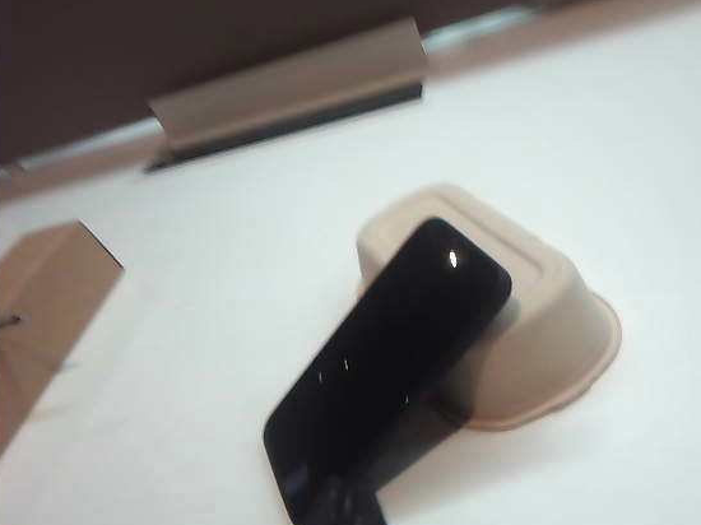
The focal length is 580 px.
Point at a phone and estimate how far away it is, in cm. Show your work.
Pixel: (366, 388)
Opposite edges: (288, 511), (486, 254)
Size in pixels = sqrt((486 - 288)^2 + (511 - 254)^2) = 324 px
True size: about 16.1 cm
Distance from the camera = focal length * true size / size in pixels = 580 * 16.1 / 324 = 28.8 cm
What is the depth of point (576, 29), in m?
0.617
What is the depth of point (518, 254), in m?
0.310
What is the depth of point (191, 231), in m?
0.571
